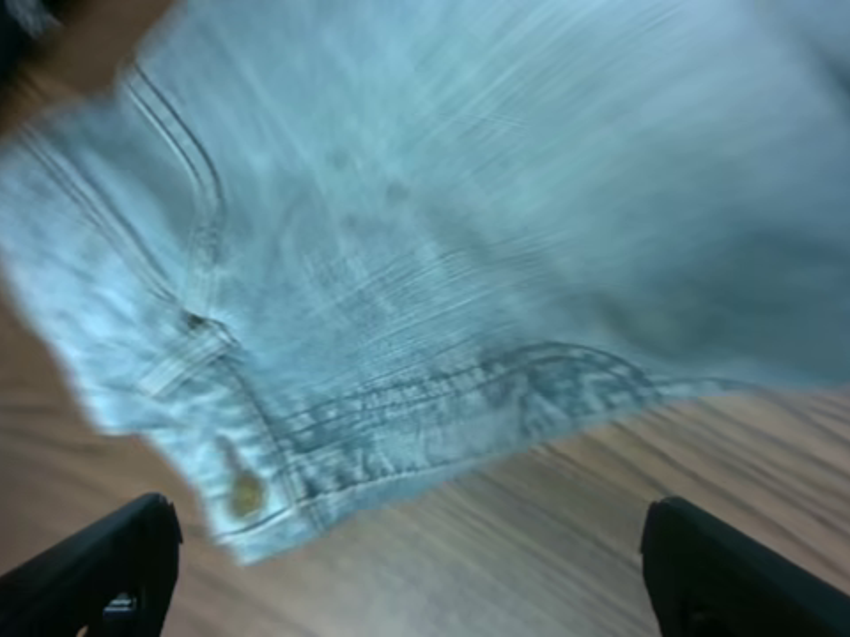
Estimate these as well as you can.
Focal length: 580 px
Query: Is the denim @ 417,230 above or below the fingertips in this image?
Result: Above.
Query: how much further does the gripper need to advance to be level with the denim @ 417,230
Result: 16.0 centimetres.
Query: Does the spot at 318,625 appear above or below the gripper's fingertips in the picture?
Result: Below.
